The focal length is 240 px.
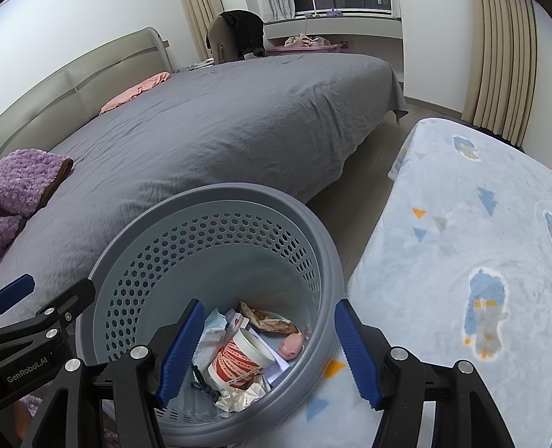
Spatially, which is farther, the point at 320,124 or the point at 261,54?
the point at 261,54

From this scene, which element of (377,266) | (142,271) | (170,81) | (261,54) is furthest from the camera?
(261,54)

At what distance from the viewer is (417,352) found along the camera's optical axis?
13.2 cm

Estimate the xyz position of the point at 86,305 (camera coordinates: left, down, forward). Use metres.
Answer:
(0.123, 0.049, 0.114)

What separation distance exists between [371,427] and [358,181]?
1010 millimetres

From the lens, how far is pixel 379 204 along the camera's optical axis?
90.3 centimetres

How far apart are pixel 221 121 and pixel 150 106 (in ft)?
2.021

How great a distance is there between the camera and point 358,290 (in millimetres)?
176

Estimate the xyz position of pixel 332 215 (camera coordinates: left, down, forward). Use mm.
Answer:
(-208, -32, 885)

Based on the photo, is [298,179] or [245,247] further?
[298,179]

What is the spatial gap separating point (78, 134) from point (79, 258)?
5.204 feet

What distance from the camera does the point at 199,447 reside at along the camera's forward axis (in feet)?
0.313

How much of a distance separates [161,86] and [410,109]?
1823 millimetres

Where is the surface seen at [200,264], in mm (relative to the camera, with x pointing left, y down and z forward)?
(109, 57, 336)

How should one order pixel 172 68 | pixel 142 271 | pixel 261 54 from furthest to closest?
pixel 172 68 > pixel 261 54 > pixel 142 271

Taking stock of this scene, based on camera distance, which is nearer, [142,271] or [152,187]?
[142,271]

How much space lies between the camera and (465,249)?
181mm

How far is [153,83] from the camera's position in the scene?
158.6cm

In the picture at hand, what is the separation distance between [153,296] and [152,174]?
18.5cm

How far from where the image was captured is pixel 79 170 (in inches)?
18.51

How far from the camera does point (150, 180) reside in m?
0.332

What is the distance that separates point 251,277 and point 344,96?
57.6cm

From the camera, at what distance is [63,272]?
0.239 m
